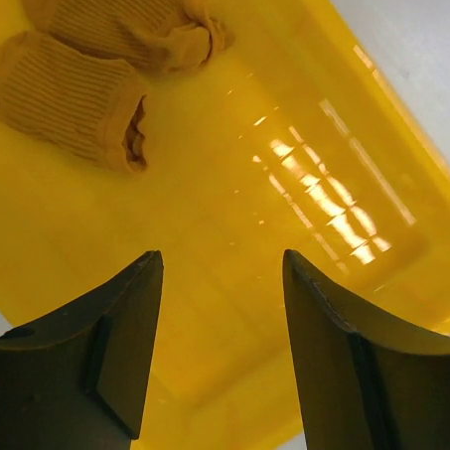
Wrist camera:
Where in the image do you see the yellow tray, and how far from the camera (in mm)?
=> column 413, row 152, 203mm
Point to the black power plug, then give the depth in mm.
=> I can't answer that: there isn't a black power plug in the photo.
